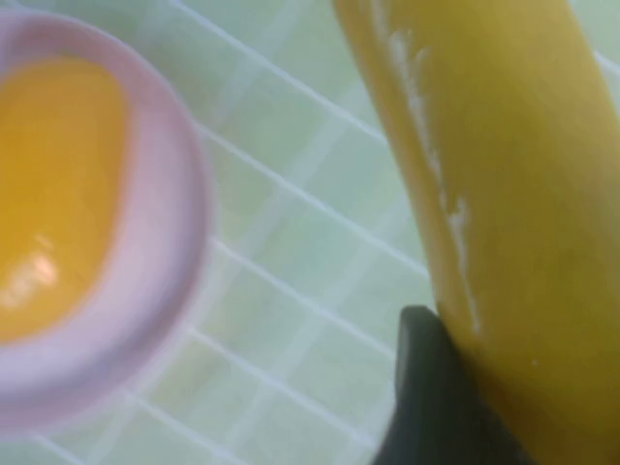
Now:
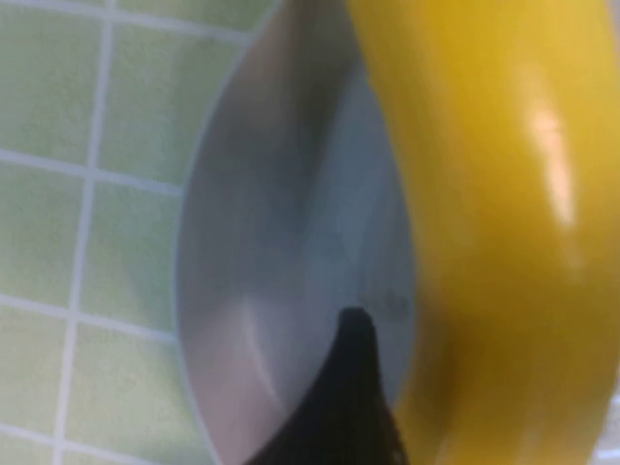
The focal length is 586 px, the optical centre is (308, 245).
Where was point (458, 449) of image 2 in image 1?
on the gripper
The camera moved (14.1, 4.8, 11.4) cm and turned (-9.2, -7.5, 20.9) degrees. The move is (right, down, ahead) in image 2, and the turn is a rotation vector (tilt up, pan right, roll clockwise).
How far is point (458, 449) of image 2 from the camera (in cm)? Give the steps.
In image 1: it moves with the camera, so can't triangulate
Estimated depth ≈ 6.8 cm
